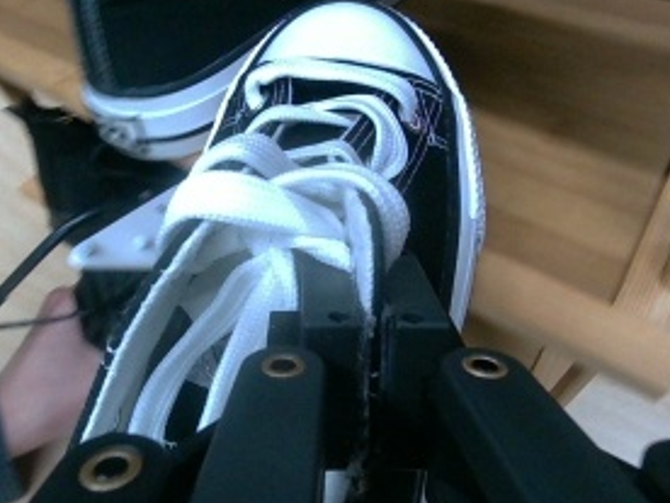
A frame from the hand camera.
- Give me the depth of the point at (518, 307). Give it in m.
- 0.175 metres
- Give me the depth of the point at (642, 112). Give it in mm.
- 229 millimetres
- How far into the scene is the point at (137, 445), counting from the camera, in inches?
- 2.3 inches
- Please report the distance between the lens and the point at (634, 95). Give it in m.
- 0.236 metres
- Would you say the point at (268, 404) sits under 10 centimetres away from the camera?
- Yep
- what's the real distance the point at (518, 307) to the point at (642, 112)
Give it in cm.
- 11.6 centimetres
